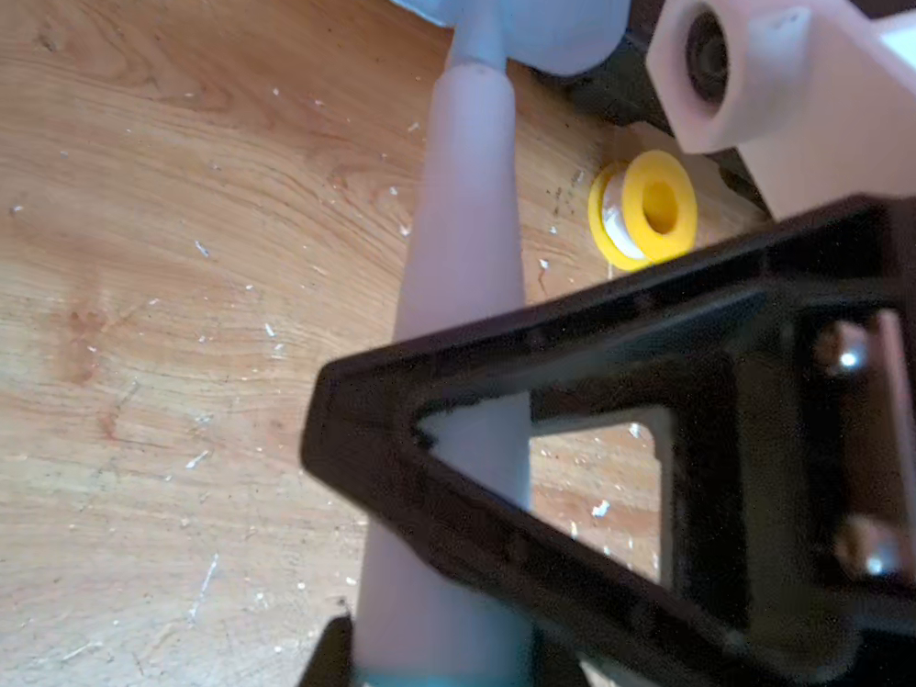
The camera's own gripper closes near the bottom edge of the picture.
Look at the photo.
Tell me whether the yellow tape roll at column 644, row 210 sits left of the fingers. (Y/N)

N

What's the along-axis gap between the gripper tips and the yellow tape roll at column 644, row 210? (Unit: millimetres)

Roughly 264 mm

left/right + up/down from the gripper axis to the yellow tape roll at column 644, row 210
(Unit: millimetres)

115 mm to the right, 28 mm down

